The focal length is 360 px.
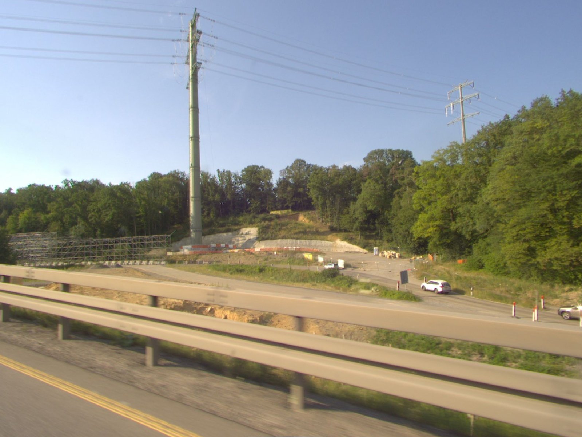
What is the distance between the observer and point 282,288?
5442 cm

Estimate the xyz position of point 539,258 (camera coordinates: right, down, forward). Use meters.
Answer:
(29.19, 4.49, 42.39)

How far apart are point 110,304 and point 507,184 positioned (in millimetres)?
51210

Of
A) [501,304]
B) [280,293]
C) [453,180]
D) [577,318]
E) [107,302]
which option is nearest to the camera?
[577,318]

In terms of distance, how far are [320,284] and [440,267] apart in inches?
1007

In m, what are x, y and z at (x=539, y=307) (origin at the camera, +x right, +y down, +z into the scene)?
(26.61, 9.15, 38.57)

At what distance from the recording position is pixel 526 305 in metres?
39.6

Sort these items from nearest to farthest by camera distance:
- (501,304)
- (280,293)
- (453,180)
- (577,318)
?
(577,318) < (501,304) < (280,293) < (453,180)

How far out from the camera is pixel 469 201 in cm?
6753

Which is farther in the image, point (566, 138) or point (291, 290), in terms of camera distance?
point (291, 290)

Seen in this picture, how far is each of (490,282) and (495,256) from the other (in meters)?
5.71

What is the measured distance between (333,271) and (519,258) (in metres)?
32.9

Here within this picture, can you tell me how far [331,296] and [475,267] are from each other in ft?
92.9

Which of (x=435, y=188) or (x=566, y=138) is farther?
(x=435, y=188)

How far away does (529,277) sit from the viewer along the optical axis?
160ft

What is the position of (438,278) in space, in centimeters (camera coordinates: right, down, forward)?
(2364, 924, 5775)

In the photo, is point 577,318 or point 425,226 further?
point 425,226

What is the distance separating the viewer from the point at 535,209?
4195cm

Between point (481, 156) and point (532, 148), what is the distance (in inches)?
770

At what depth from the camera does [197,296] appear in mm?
41956

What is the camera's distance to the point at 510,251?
4516 cm

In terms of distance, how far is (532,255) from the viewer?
47.5 metres

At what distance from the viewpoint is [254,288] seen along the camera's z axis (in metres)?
54.3
